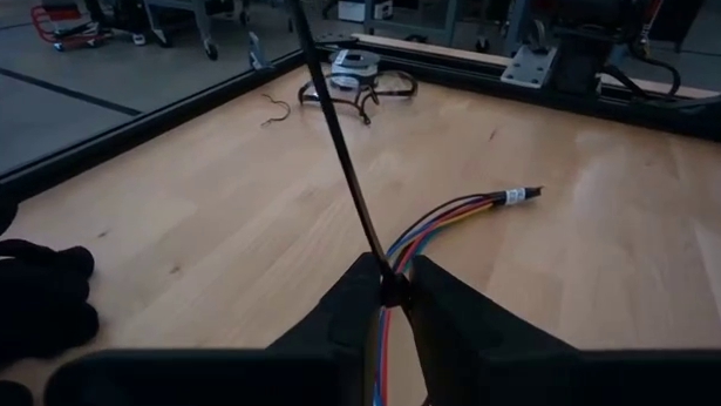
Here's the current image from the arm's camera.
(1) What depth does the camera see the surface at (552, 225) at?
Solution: 29.2 cm
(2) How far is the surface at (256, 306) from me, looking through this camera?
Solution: 22.5 cm
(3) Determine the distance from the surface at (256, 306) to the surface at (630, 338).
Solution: 21.7 cm
